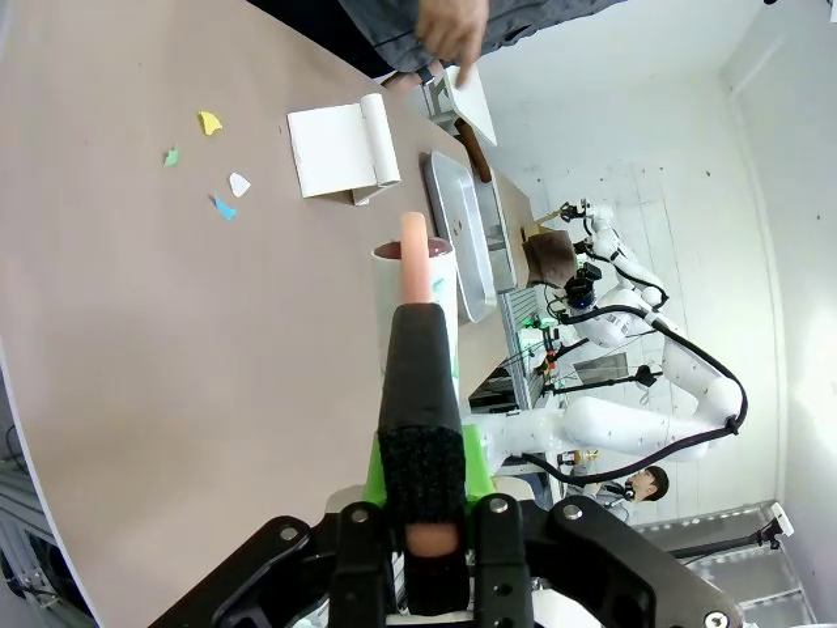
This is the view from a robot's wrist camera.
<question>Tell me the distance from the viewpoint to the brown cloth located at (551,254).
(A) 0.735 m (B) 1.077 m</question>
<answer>(B) 1.077 m</answer>
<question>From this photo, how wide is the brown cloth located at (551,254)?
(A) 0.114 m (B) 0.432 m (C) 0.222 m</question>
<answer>(A) 0.114 m</answer>
